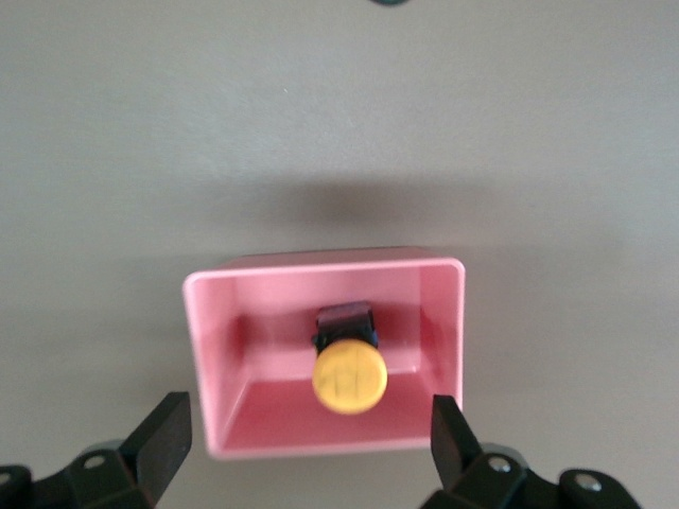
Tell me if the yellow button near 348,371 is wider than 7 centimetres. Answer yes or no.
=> no
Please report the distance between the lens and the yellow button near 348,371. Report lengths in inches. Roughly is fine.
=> ~9 inches
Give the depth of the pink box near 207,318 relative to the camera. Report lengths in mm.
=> ~227 millimetres
